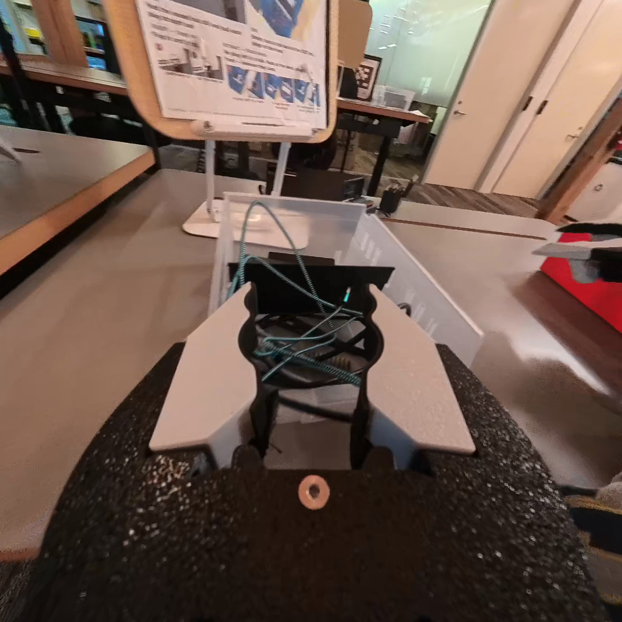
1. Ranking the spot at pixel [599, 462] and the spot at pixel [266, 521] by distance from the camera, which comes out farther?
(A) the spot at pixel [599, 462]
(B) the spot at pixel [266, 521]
A
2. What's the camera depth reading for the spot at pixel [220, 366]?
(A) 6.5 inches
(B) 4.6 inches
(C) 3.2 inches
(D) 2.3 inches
C
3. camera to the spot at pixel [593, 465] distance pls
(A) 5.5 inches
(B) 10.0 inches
B
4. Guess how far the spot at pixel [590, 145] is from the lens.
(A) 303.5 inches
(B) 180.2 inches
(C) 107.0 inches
C
